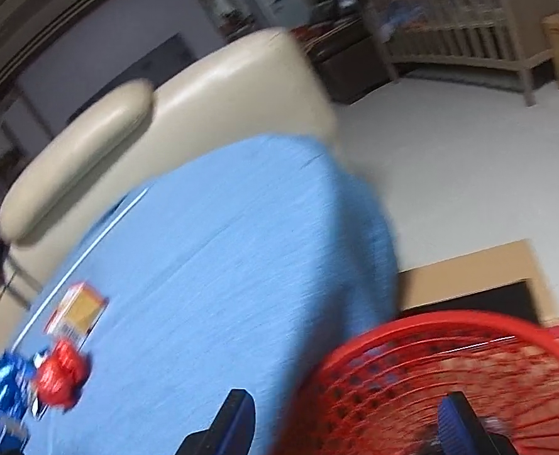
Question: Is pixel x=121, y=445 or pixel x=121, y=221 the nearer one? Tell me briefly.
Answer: Depth-wise, of pixel x=121, y=445 and pixel x=121, y=221, the nearer is pixel x=121, y=445.

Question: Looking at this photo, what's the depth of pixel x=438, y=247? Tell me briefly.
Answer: From the viewpoint of this photo, pixel x=438, y=247 is 1.11 meters away.

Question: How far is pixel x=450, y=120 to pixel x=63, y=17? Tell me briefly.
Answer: The real-world distance between pixel x=450, y=120 and pixel x=63, y=17 is approximately 4.43 meters.

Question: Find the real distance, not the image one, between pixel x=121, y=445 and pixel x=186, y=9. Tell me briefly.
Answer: Taking depth into account, pixel x=121, y=445 and pixel x=186, y=9 are 4.95 meters apart.

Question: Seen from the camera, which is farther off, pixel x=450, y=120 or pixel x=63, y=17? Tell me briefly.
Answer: Of the two, pixel x=450, y=120 and pixel x=63, y=17, the farther is pixel x=63, y=17.

